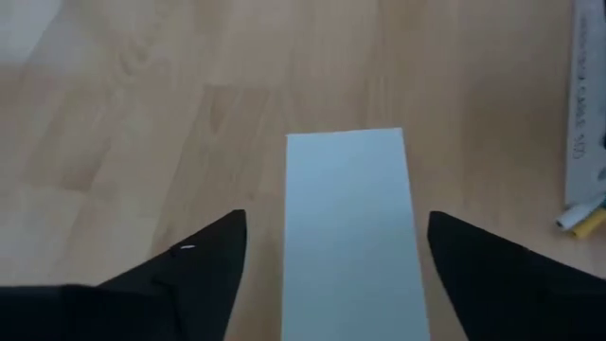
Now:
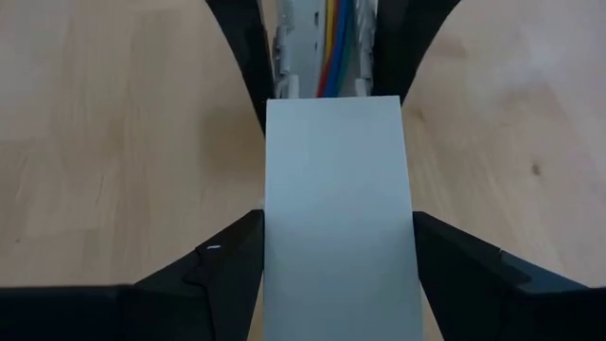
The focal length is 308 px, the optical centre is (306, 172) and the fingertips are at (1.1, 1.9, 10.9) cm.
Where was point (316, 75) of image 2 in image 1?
out of view
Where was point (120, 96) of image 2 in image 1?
[366, 52]
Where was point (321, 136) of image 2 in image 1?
out of view
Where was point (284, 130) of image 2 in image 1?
out of view
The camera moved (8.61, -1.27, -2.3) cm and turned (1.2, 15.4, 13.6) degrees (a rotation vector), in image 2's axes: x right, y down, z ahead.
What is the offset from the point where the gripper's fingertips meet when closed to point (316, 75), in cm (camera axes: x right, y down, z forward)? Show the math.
Match in image 1: out of view, so can't triangulate
Estimated depth ≈ 13.2 cm
Right of the camera = (x − centre x) × depth ÷ focal length = (316 − 306) × 13.2 ÷ 308 = 0.4 cm
Down from the camera = (y − centre y) × depth ÷ focal length = (75 − 172) × 13.2 ÷ 308 = -4.2 cm
From the fingertips = (right, down, depth) − fingertips = (0.4, -4.2, 13.2) − (1.1, 1.9, 10.9) = (-0.7, -6.1, 2.3) cm
Between the fingers? no
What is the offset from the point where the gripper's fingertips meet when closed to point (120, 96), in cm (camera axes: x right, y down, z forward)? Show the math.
Match in image 1: (366, 52)
Lens distortion: small
With the camera's turn undone = (366, 52) rotated by (-1.2, -15.4, -13.6) degrees = (254, 59)
Disparity in x = 254 − 120 = 134 px
Pixels from centre = 254 − 306 = -52 px
Depth = (focal length × move right − pixels from centre × move ahead) ÷ disparity = (308 × 8.61 − (-52) × (-2.3)) ÷ 134 = (2651.88 − 119.6) ÷ 134 = 2532.28 ÷ 134 = 18.9 cm
Right of the camera ≈ -11.6 cm
Down from the camera ≈ -4.7 cm
From the fingertips = (right, down, depth) − fingertips = (-11.6, -4.7, 18.9) − (1.1, 1.9, 10.9) = (-12.7, -6.6, 8.0) cm
Between the fingers? no
